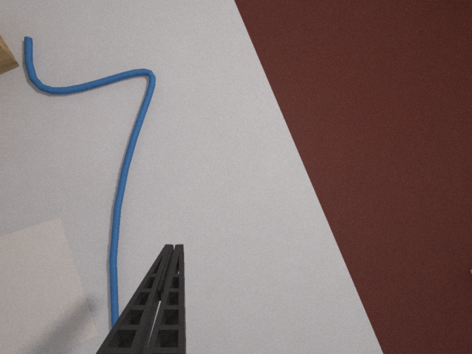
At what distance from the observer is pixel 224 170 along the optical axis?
0.875 feet

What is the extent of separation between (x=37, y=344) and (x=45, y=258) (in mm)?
58

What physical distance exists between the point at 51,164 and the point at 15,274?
0.263ft

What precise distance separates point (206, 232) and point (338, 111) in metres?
1.069

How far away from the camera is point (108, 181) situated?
0.808 feet

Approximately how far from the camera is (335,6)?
1.257 meters

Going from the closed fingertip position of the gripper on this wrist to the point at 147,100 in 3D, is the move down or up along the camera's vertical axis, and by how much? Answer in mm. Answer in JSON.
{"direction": "up", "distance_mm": 98}

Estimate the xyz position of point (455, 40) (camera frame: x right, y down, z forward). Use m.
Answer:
(0.930, -0.577, 1.362)

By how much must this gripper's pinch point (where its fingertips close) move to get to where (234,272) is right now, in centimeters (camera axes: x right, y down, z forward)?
(3.1, 3.9, 8.8)

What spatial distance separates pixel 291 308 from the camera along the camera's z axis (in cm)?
26.4

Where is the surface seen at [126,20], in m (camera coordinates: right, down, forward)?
(-0.090, -0.129, 0.265)

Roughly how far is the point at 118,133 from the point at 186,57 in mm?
86

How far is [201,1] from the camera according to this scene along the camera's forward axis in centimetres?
28.1

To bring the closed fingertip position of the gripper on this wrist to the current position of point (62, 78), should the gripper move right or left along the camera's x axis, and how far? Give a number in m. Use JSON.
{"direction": "left", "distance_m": 0.102}

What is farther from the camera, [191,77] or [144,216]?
[191,77]

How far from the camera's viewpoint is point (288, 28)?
3.941 ft

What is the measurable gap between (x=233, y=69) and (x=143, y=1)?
94 millimetres

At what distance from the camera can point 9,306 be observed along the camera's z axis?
0.724 ft

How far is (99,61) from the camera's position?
0.256 meters

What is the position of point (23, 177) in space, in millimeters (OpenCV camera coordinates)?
(-155, 0, 234)

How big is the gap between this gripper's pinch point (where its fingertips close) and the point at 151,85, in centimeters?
14.6

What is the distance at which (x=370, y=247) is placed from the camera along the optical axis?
1159mm

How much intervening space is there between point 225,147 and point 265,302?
13.1 centimetres
